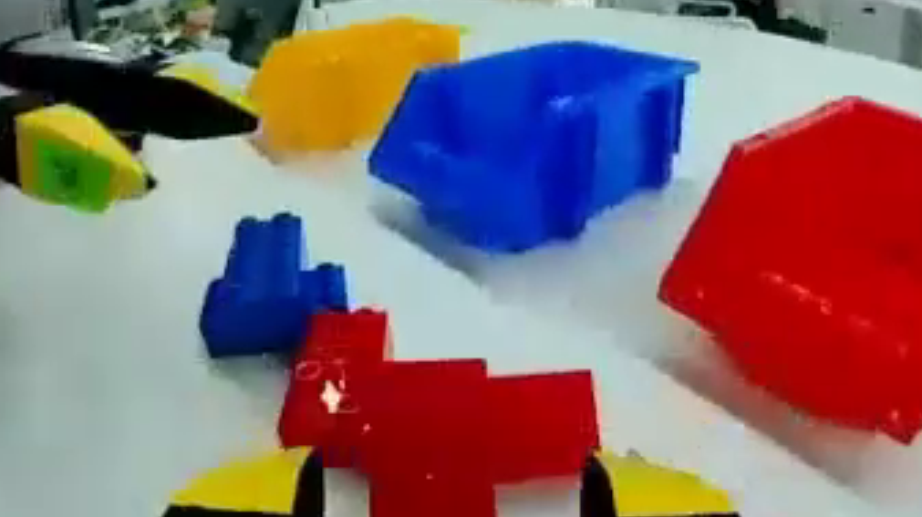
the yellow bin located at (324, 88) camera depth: 424 mm
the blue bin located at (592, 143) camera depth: 272 mm
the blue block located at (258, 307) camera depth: 203 mm
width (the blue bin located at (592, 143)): 177 mm
